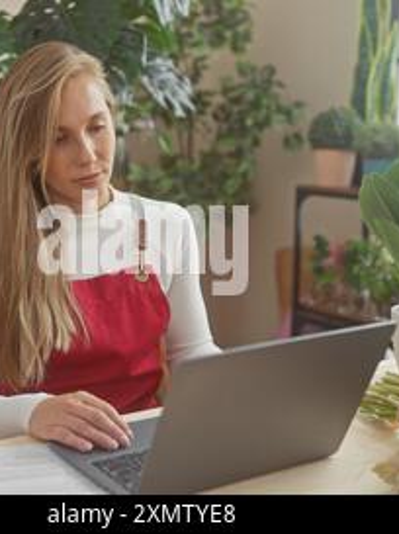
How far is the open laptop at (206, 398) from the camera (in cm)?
90.9
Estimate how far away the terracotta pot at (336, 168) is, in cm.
292.6
